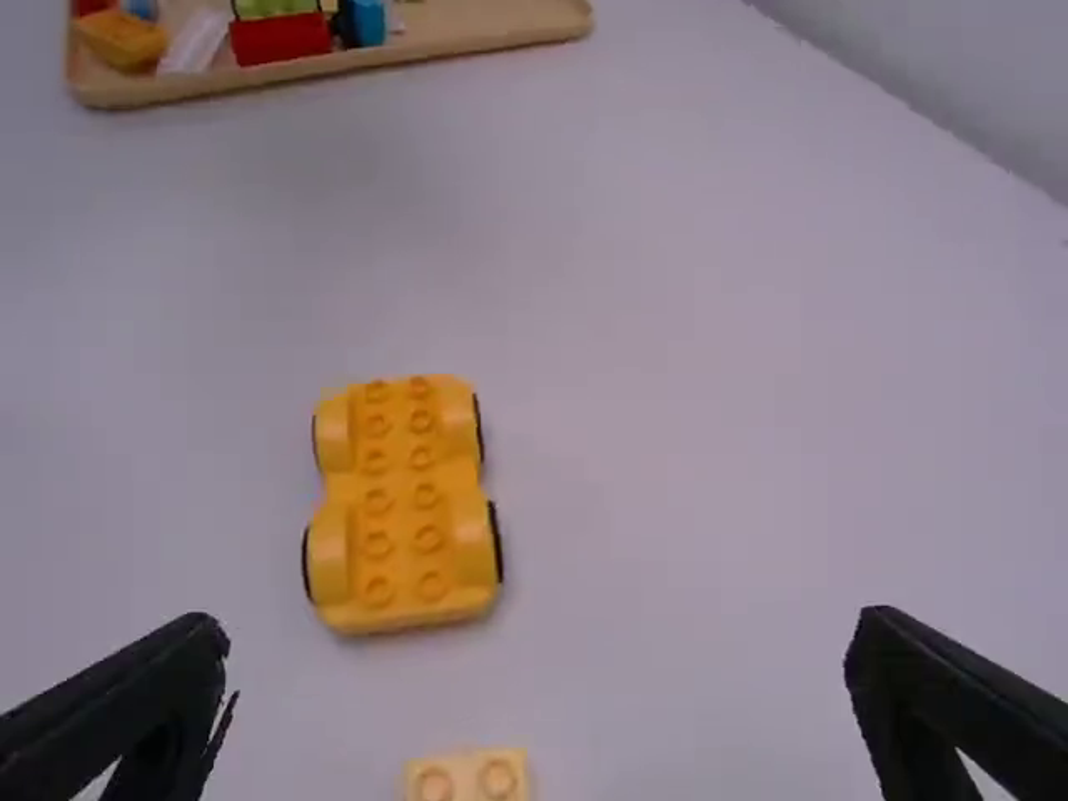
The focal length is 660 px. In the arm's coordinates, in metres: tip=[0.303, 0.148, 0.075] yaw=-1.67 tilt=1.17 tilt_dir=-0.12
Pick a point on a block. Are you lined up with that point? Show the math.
Block: at (469, 776)
Where the gripper would land, going straight down: (527, 791)
Offset right in the picture: about -0.014 m
Offset up in the picture: about 0.003 m
Picture right, in the arm's axes = (cos(yaw), sin(yaw)) = (cos(-1.67), sin(-1.67)) = (-0.099, -0.995)
Picture up, in the arm's axes = (-sin(yaw), cos(yaw)) = (0.995, -0.099)
Move = offset right * picture right + offset up * picture up = -0.014 * (-0.099, -0.995) + 0.003 * (0.995, -0.099) = (0.004, 0.014) m
Goal = tip + move = (0.303, 0.148) + (0.004, 0.014) = (0.307, 0.162) m
Length of the move = sqrt(0.004^2 + 0.014^2) = 0.015 m
Lined up (within 0.02 m)? 0.015 < 0.02, so yes
